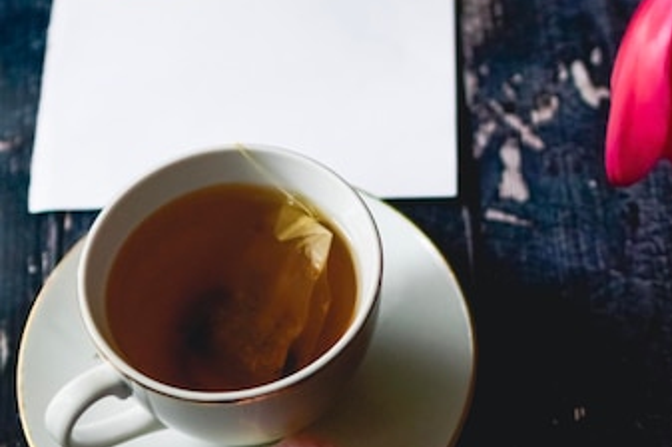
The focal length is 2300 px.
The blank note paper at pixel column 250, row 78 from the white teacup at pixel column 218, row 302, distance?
12.8 centimeters
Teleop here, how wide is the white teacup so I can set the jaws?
9.0 centimeters
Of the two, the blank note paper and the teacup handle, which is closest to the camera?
the teacup handle
